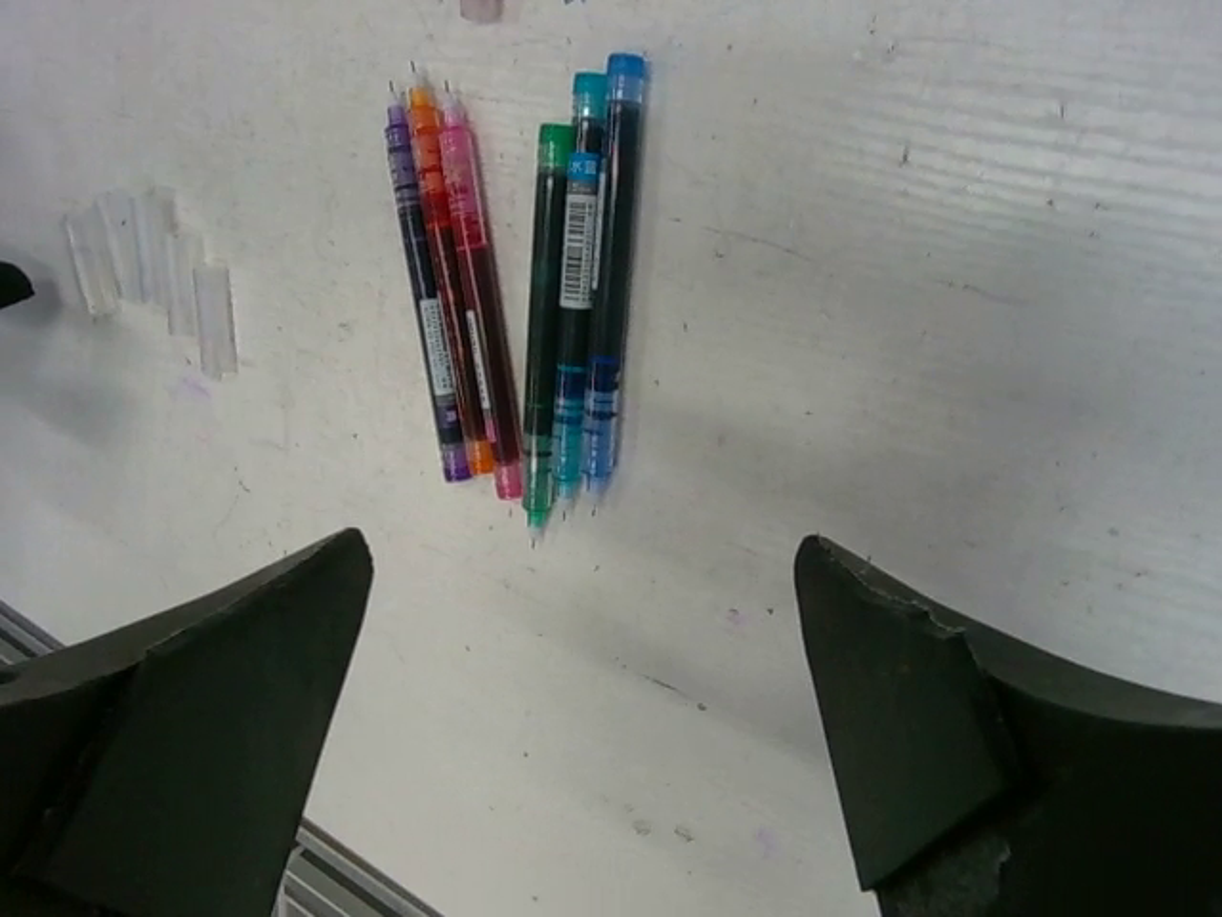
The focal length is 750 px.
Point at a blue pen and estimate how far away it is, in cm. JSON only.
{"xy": [625, 67], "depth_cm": 18.5}
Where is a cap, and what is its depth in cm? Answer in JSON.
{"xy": [558, 142], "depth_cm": 19.8}
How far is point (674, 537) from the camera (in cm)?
21.8
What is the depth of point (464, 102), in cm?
21.7
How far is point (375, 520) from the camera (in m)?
0.278
